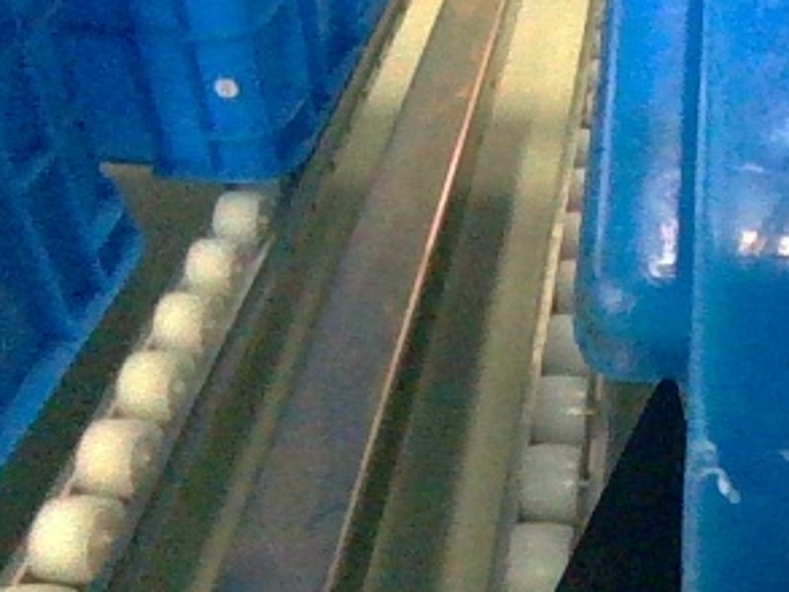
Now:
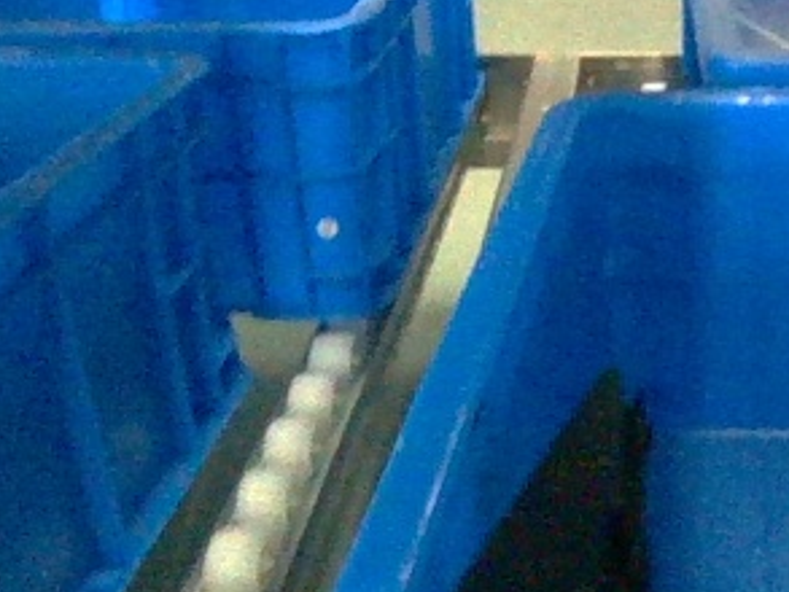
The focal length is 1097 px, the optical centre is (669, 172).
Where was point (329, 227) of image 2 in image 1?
[228, 87]
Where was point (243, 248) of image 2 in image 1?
[138, 103]
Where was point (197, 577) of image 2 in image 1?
[69, 473]
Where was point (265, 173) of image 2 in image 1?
[152, 28]
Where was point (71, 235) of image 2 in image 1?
out of view
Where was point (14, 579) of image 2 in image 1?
out of view
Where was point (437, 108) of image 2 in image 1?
out of view
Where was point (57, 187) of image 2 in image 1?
out of view
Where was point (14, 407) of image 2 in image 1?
out of view
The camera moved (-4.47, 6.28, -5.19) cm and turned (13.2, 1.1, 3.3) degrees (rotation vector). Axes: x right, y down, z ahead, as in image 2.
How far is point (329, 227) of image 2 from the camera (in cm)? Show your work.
Same point in image 1: (228, 87)
Lens distortion: small
Corrected for the turn = (228, 87) rotated by (-13.2, -1.1, -3.3) degrees = (201, 368)
Shift in y = 368 − 227 = 141 px
Pixels from centre = 368 − 172 = 196 px
Depth = (focal length × move down − pixels from centre × move ahead) / shift = (1097 × 6.28 − 196 × (-5.19)) / 141 = (6889.16 − (-1017.24)) / 141 = 7906.4 / 141 = 56.1 cm
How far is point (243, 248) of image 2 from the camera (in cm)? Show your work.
Same point in image 1: (138, 103)
Lens distortion: small
Corrected for the turn = (138, 103) rotated by (-13.2, -1.1, -3.3) degrees = (107, 390)
Shift in y = 390 − 248 = 142 px
Pixels from centre = 390 − 172 = 218 px
Depth = (focal length × move down − pixels from centre × move ahead) / shift = (1097 × 6.28 − 218 × (-5.19)) / 142 = (6889.16 − (-1131.42)) / 142 = 8020.58 / 142 = 56.5 cm
